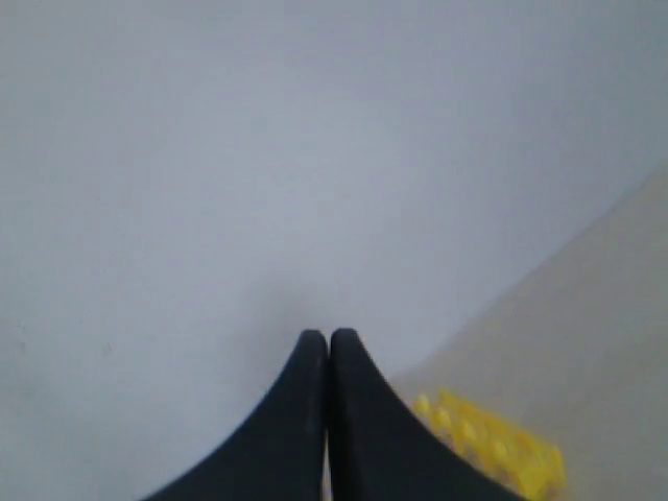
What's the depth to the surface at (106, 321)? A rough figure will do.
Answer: Approx. 60 centimeters.
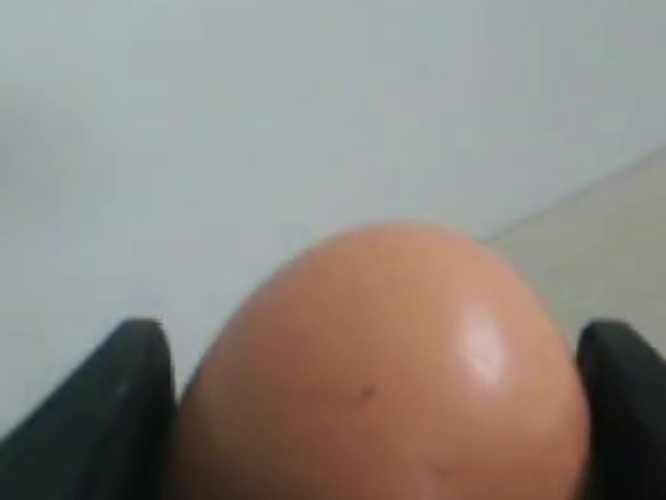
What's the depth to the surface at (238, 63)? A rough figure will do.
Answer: Approx. 48 centimeters.
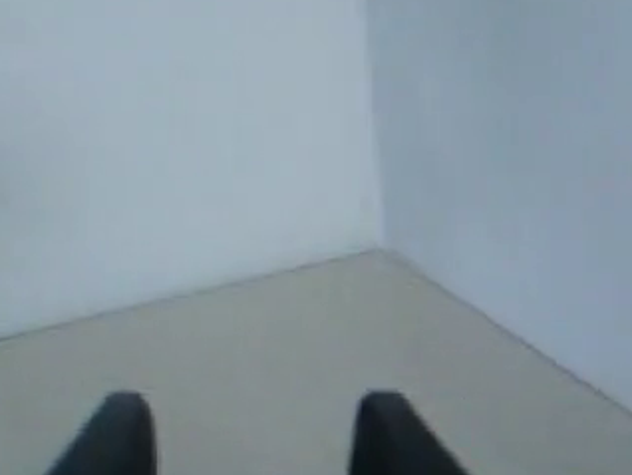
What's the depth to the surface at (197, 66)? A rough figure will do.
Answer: Approx. 83 centimeters.
